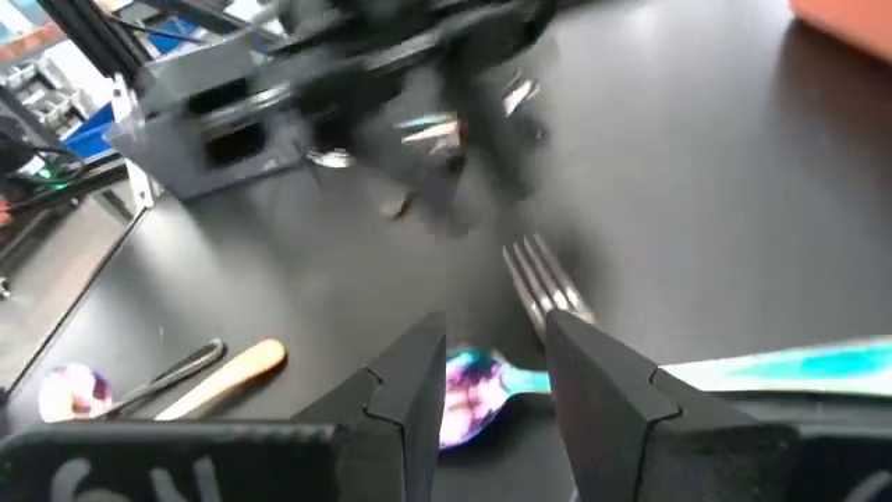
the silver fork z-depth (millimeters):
230
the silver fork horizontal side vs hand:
right
